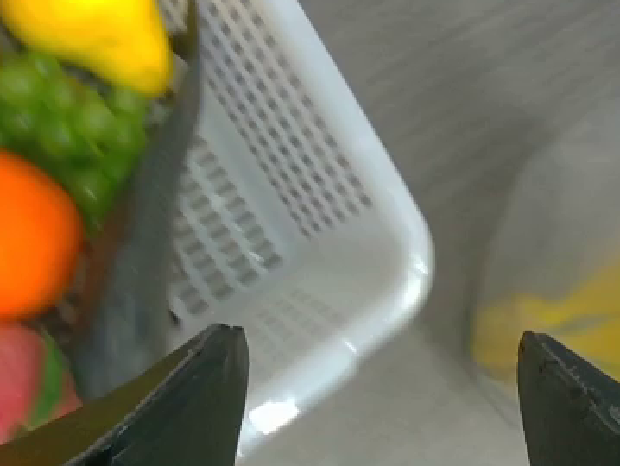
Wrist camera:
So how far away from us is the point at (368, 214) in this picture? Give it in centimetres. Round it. 32 cm
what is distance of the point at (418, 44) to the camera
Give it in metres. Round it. 0.42 m
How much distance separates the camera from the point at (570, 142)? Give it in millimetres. 440 mm
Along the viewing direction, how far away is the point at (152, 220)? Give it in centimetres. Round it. 30 cm
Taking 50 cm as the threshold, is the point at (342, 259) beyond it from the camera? nope
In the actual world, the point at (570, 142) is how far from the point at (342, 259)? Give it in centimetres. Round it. 20 cm
